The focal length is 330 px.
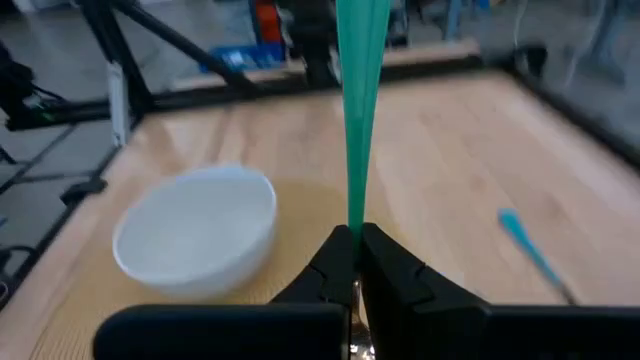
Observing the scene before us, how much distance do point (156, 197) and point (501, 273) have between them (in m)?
0.351

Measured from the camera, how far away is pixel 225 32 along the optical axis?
12.421 ft

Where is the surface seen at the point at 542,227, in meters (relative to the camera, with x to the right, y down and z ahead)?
(0.233, 0.048, 0.339)

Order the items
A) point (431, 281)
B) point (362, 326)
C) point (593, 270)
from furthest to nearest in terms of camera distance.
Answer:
1. point (593, 270)
2. point (362, 326)
3. point (431, 281)

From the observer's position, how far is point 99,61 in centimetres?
339.0

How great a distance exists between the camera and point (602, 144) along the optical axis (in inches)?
16.84

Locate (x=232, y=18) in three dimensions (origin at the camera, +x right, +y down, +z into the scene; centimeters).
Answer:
(-70.1, -128.6, 252.8)

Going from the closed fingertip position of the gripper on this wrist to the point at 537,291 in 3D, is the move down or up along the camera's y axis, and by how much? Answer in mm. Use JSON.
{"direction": "down", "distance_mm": 79}

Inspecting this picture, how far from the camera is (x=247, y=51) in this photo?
226.1 cm

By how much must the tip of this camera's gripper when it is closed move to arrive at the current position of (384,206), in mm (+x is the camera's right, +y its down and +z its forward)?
(64, 11, 277)

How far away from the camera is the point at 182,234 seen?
0.353m

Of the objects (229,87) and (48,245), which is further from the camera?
(229,87)

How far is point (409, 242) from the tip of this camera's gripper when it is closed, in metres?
0.251

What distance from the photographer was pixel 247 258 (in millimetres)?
270

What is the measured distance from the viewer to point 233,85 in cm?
63.6

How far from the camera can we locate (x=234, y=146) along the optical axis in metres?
0.524

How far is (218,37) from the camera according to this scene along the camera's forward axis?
12.120 ft

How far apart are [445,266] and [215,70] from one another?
52.2 cm

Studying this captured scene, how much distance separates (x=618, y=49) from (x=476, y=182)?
3.180 meters

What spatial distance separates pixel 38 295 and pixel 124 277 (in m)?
0.090

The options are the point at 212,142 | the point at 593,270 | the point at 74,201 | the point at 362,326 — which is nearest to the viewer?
the point at 362,326

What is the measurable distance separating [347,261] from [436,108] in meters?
0.537

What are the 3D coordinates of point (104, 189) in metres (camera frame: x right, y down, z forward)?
(-0.319, 0.011, 0.471)

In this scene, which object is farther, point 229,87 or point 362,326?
point 229,87

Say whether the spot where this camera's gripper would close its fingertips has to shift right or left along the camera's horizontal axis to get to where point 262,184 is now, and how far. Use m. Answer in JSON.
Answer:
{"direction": "left", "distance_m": 0.070}

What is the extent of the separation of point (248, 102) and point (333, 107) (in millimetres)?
179

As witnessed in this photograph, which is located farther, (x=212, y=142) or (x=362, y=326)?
(x=212, y=142)
